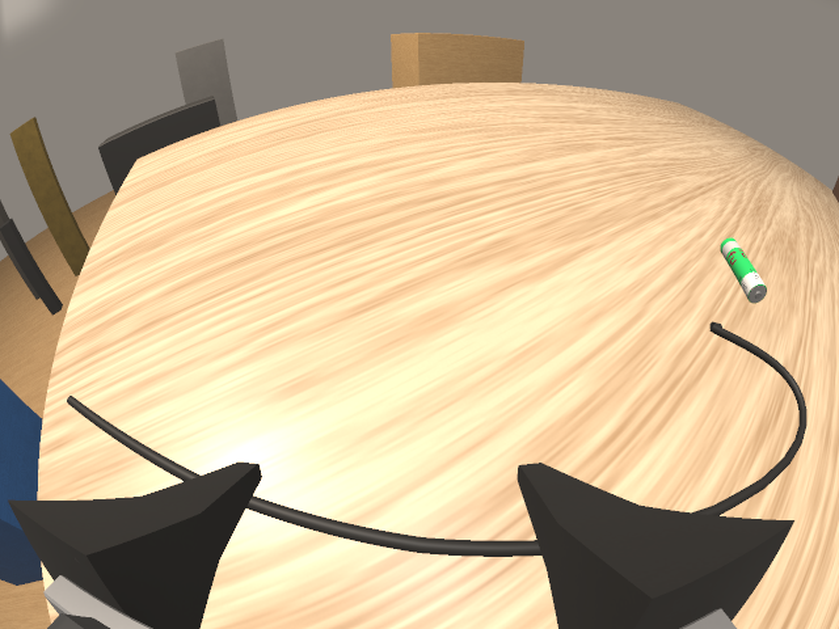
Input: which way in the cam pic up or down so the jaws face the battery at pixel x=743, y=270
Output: up
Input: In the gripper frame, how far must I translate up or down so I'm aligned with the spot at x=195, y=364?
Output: 1.3 cm up
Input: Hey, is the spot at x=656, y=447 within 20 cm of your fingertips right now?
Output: yes
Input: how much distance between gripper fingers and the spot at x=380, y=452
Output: about 2.0 cm
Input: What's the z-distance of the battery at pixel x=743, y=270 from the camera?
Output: about 14.3 cm
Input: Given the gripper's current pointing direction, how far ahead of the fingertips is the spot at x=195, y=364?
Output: about 4.2 cm
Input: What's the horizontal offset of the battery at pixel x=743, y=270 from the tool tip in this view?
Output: 19.9 cm to the right
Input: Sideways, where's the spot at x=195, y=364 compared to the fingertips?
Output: 7.8 cm to the left
